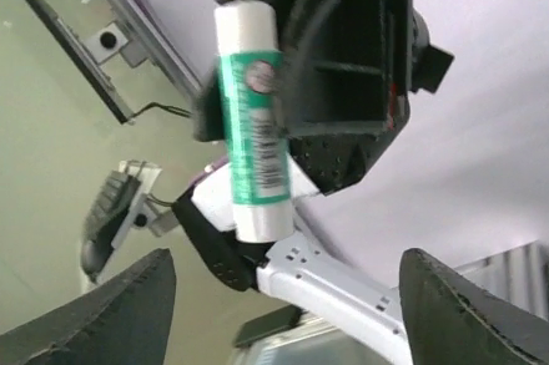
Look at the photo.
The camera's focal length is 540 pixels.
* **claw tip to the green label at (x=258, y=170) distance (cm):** 3
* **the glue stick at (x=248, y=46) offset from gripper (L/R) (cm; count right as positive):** -1
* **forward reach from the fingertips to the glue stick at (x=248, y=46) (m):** 0.06
